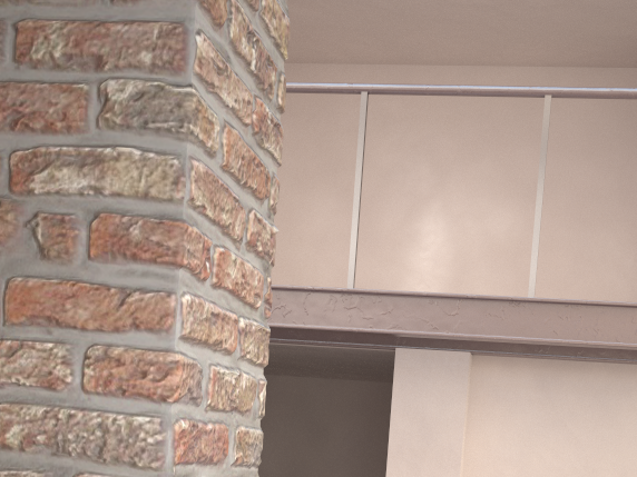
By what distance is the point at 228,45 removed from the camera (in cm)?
144

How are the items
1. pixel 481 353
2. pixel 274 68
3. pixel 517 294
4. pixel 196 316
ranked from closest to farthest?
pixel 196 316, pixel 274 68, pixel 481 353, pixel 517 294

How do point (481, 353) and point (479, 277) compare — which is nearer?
point (481, 353)

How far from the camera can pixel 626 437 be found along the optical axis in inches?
206

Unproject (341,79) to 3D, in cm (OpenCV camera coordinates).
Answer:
(18, -111, 797)

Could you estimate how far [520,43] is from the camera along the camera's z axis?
24.0ft

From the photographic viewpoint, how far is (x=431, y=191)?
7.64 metres

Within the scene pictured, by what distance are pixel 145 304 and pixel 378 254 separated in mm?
6417

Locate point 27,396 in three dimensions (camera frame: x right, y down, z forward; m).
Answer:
(-0.36, 0.19, 1.27)

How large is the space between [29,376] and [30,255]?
0.49 ft

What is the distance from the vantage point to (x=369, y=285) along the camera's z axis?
299 inches

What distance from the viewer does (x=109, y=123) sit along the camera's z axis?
131 cm

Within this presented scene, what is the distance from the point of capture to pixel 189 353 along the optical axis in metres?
1.29

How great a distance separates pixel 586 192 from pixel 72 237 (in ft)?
21.3

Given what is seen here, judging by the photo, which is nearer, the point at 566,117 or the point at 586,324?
the point at 586,324

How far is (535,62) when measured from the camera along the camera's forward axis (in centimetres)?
760

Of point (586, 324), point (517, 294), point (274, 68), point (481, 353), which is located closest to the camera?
point (274, 68)

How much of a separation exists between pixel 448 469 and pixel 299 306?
1.18 meters

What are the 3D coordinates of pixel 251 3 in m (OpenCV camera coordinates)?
(-0.09, -0.30, 1.52)

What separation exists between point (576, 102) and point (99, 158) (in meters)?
6.63

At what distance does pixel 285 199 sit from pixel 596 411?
331 cm

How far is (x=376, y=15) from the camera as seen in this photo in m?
7.13

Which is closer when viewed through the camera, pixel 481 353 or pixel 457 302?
pixel 457 302
